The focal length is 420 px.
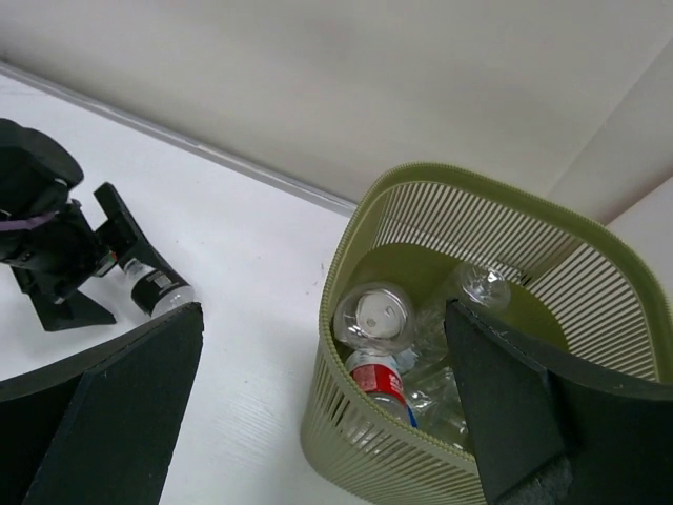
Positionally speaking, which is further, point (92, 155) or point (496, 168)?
point (92, 155)

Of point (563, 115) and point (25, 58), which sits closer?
point (563, 115)

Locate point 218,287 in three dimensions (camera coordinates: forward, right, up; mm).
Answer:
(581, -168, -45)

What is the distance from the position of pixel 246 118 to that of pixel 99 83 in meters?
0.30

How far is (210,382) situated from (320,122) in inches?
16.52

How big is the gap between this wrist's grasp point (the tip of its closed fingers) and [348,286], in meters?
0.24

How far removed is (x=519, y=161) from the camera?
1.950 feet

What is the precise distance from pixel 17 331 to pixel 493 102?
26.03 inches

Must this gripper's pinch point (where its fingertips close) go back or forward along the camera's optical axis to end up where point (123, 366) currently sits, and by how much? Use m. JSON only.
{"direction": "back", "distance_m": 0.055}

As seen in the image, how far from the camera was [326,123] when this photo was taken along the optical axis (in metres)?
0.66

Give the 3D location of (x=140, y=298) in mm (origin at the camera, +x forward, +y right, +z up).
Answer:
(498, -239, -52)

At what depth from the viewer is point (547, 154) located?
573mm

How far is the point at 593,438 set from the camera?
0.06 m

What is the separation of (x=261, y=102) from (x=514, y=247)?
18.49 inches

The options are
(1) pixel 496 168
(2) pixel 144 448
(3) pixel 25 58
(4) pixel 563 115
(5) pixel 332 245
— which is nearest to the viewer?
(2) pixel 144 448

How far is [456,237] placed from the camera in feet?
1.35

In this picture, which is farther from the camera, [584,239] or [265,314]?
[265,314]

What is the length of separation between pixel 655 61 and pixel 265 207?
1.782ft

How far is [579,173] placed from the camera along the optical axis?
1.888ft

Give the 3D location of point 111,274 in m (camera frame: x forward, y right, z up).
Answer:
(0.561, -0.308, -0.025)

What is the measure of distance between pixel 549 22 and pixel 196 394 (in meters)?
0.59

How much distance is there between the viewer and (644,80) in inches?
18.61

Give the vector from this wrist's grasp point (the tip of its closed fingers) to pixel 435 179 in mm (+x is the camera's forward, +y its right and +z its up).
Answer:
(216, 91, 86)

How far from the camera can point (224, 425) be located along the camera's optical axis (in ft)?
1.57

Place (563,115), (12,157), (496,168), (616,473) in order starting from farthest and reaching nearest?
(496,168)
(563,115)
(12,157)
(616,473)

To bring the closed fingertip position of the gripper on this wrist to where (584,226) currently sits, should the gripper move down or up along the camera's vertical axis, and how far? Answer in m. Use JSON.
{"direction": "up", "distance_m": 0.044}

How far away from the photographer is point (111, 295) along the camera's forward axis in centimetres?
54.3
